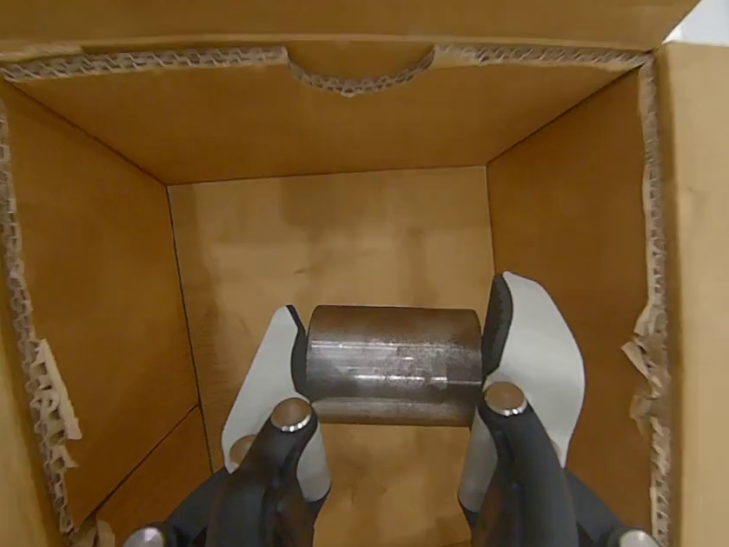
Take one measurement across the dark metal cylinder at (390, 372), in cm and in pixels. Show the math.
Real size ≈ 3.2 cm
Opposite edges: (389, 425), (392, 306)
Apparent size = √((392 - 389)² + (425 - 306)²) = 119 px
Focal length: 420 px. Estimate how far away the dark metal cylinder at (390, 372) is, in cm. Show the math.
Distance = focal length · real size / apparent size = 420 · 3.2 / 119 = 11.3 cm
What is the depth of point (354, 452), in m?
0.30
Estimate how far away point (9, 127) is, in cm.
12.0
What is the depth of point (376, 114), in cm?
19.1
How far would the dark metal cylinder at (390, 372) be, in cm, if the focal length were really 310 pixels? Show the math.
Distance = focal length · real size / apparent size = 310 · 3.2 / 119 = 8.3 cm
